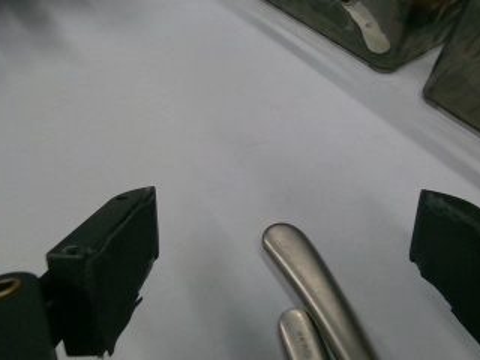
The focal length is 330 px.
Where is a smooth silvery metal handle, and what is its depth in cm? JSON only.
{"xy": [288, 246], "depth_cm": 13.6}
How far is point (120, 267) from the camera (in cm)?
7.1
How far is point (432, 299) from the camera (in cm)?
12.4
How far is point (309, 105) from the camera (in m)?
0.192
